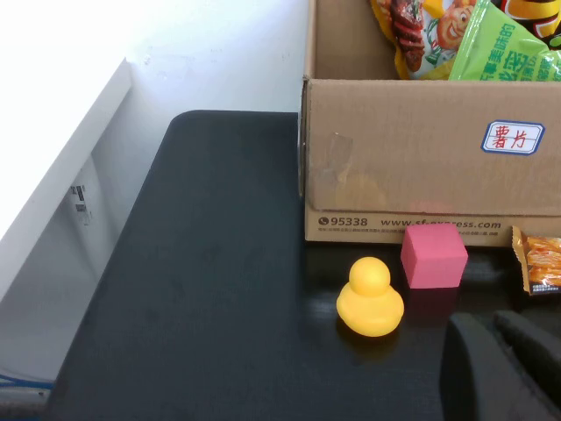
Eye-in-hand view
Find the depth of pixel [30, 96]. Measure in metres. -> That's 0.524 metres.
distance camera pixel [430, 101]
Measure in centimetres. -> Somewhere near 34.9 centimetres.
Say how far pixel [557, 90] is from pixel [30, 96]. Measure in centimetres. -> My estimate is 46.1 centimetres.
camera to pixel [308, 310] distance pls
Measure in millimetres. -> The camera is 389 millimetres from pixel [308, 310].
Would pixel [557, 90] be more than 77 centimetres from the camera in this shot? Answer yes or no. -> No.
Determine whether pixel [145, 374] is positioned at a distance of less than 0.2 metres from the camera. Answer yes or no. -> No.
